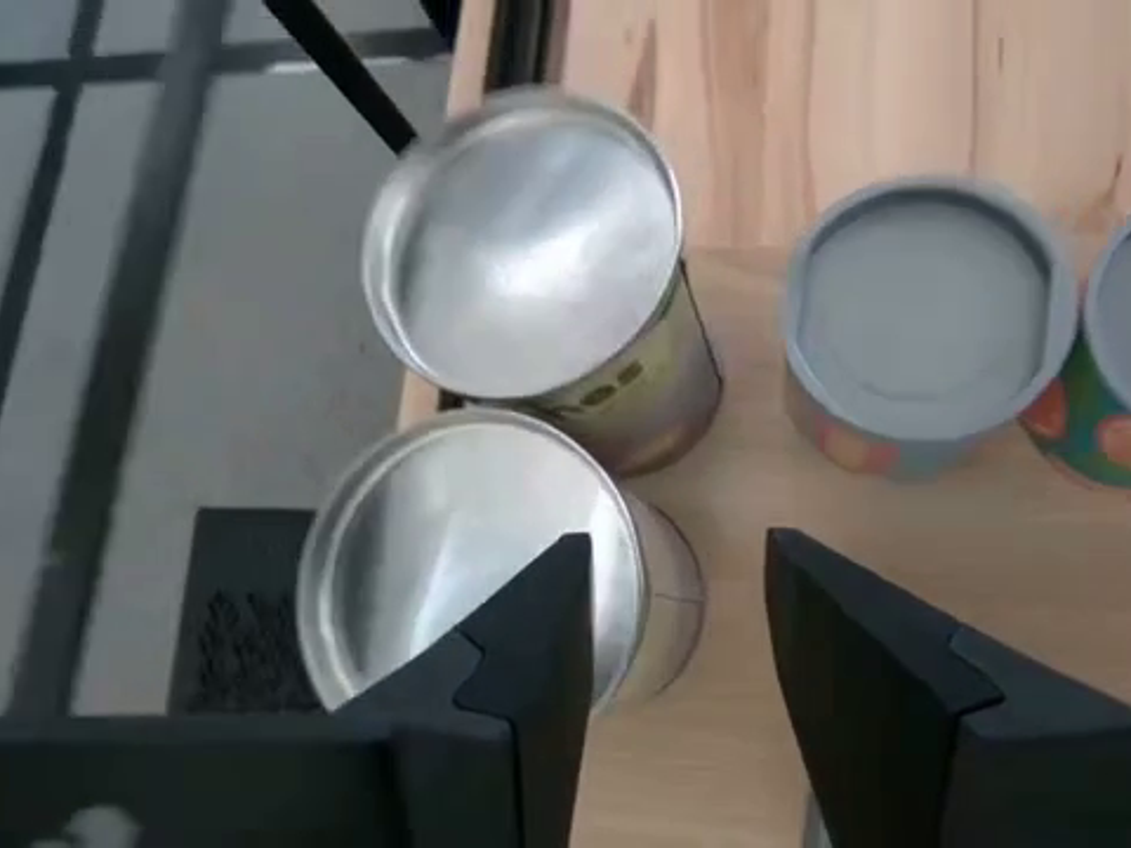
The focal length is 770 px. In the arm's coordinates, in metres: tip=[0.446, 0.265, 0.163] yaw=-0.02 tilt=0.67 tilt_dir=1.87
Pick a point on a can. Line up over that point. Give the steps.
Can: pixel (533, 307)
Spot straight below the gripper: (743, 607)
Gap right in the image ≈ -0.030 m
Gap up in the image ≈ 0.052 m
Image right, in the arm's axes = (cos(yaw), sin(yaw)) = (cos(-0.02), sin(-0.02)) = (1.000, -0.020)
Image up, in the arm's axes = (-sin(yaw), cos(yaw)) = (0.020, 1.000)
Move = gap right * image right + gap up * image up = -0.030 * (1.000, -0.020) + 0.052 * (0.020, 1.000) = (-0.029, 0.053) m
Target = tip + move = (0.446, 0.265) + (-0.029, 0.053) = (0.417, 0.318) m
Distance to move = sqrt((-0.029)^2 + 0.053^2) = 0.060 m
Lined up before the move (within 0.02 m)? 0.060 >= 0.02, so no
